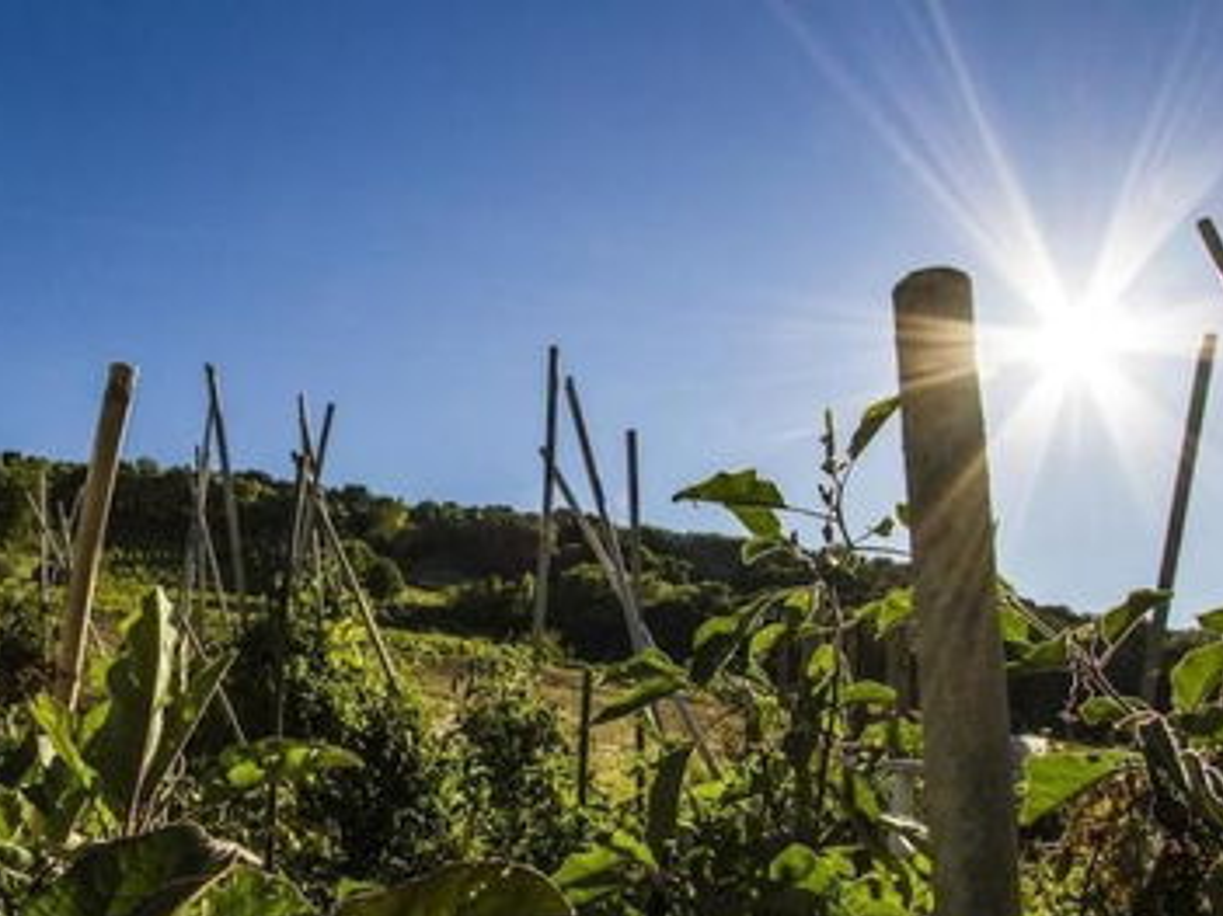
[request] Need depth of the bamboo stake at pixel <1175, 517> from the camera. I need it in meters.
[reply] 4.04 m
